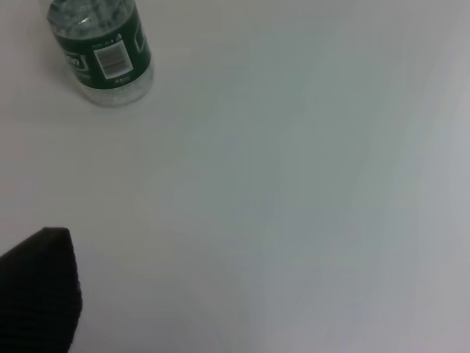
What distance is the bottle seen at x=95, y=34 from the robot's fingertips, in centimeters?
27.3
